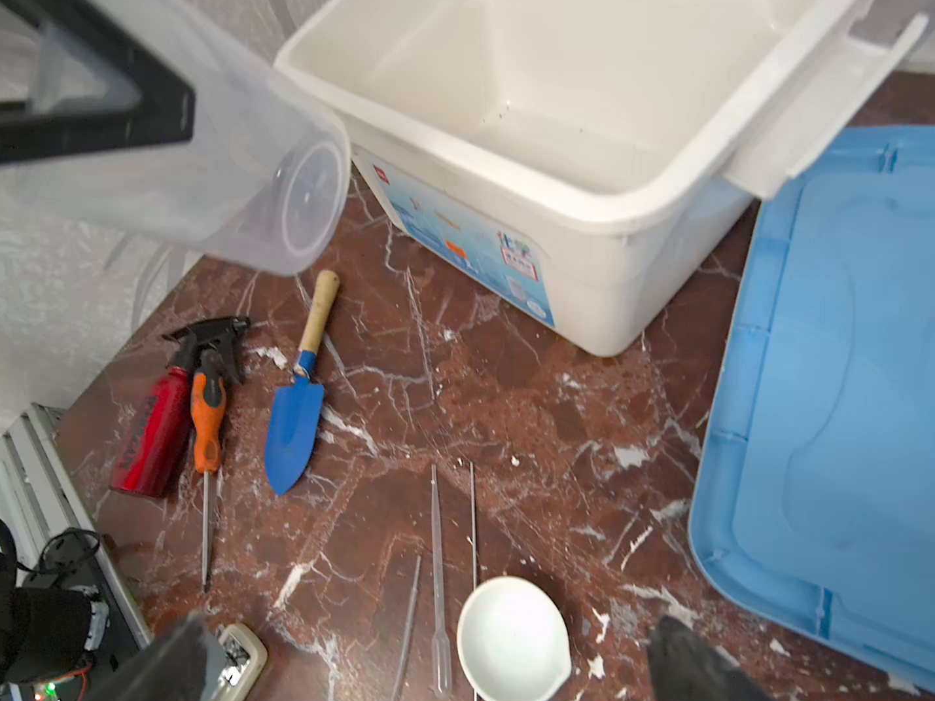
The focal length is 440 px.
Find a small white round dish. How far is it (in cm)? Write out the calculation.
Pixel: (510, 634)
Endpoints: (462, 668), (562, 618)
Span in pixels = sqrt((562 - 462)**2 + (668 - 618)**2) = 112 px
Real span ~ 6.6 cm
Distance from the camera = focal length * real span / span in pixels = 440 * 6.6 / 112 = 25.9 cm
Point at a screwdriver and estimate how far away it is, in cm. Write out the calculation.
Pixel: (209, 400)
Endpoints: (208, 351), (208, 583)
Span in pixels = 583 - 351 = 232 px
Real span ~ 21.7 cm
Distance from the camera = focal length * real span / span in pixels = 440 * 21.7 / 232 = 41.2 cm
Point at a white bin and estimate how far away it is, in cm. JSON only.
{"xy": [570, 127], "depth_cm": 42.2}
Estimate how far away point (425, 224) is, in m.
0.373
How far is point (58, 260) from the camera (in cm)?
52.8
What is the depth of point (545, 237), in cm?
24.1
